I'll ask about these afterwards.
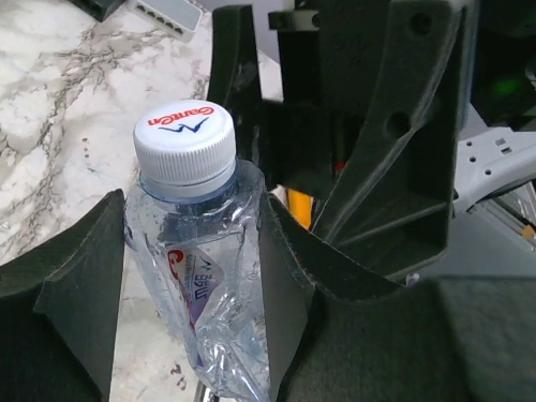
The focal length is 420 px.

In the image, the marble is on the left.
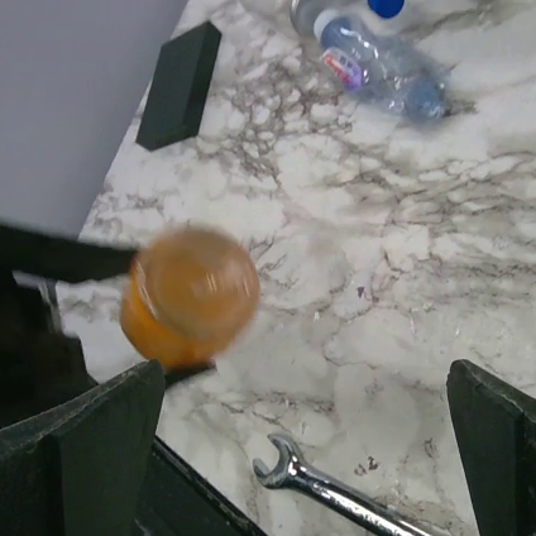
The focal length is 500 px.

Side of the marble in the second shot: right.
